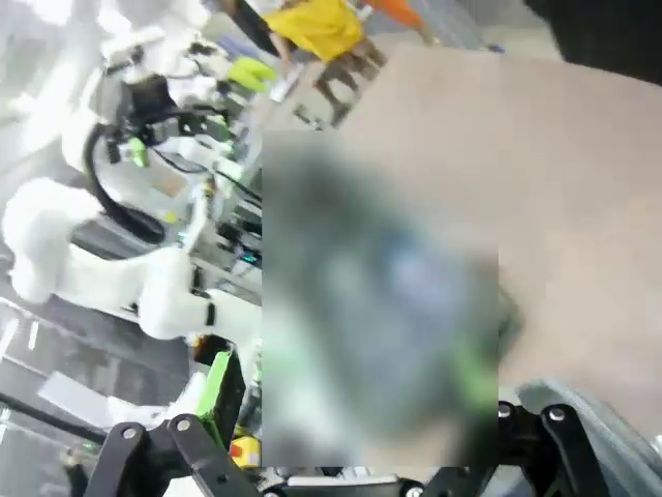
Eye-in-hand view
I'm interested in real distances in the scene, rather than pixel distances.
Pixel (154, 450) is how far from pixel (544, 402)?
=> 12.1 inches
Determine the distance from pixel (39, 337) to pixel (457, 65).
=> 138.2 inches
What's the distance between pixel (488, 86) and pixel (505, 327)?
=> 16.5 inches
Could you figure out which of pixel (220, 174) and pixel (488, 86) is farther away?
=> pixel (220, 174)
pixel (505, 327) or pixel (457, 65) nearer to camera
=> pixel (505, 327)
